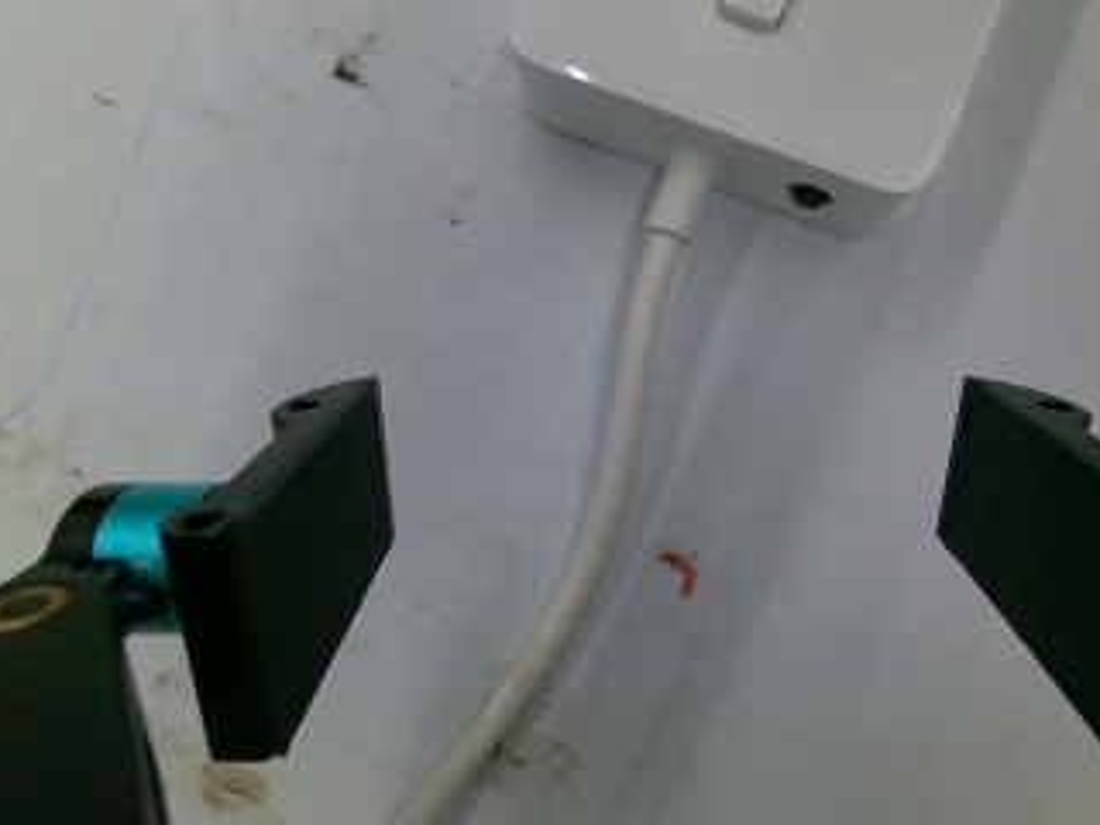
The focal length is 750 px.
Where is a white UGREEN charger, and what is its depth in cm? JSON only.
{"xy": [812, 87], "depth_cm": 13.8}
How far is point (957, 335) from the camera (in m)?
0.164
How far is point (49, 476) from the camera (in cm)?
17.1
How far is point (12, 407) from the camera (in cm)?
17.2
